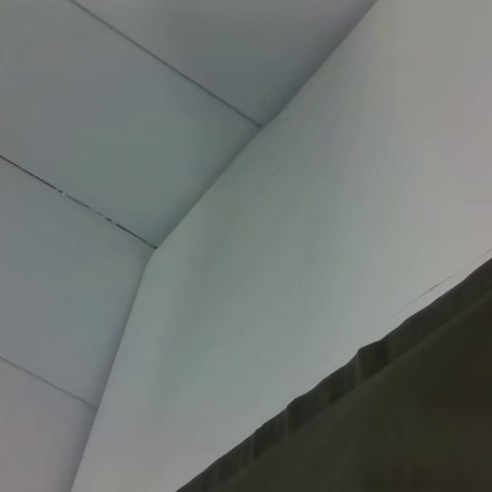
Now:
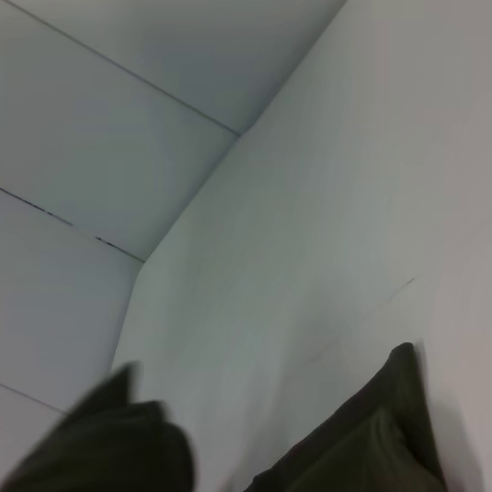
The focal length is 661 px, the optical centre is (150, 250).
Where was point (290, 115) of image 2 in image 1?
[315, 109]
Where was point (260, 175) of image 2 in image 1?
[281, 169]
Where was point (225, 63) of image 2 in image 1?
[252, 53]
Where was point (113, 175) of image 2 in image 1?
[130, 159]
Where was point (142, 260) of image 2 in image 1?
[155, 246]
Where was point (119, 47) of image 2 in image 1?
[146, 30]
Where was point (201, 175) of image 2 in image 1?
[219, 164]
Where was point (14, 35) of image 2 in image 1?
[40, 12]
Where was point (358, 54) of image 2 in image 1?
[389, 52]
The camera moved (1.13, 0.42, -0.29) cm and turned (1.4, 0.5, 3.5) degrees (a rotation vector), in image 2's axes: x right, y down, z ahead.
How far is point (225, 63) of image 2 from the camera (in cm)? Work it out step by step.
Match in image 1: (252, 53)
Lens distortion: small
Without the rotation = (252, 53) rotated by (-1.4, -0.5, -3.5) degrees = (234, 65)
Shift in x = 234 - 225 = 9 px, too small to triangulate
Estimated depth ≈ 101.4 cm
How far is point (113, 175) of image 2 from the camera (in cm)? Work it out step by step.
Match in image 1: (130, 159)
Lens distortion: small
Without the rotation = (130, 159) rotated by (-1.4, -0.5, -3.5) degrees = (119, 177)
Shift in x = 119 - 113 = 6 px, too small to triangulate
Estimated depth ≈ 120.9 cm
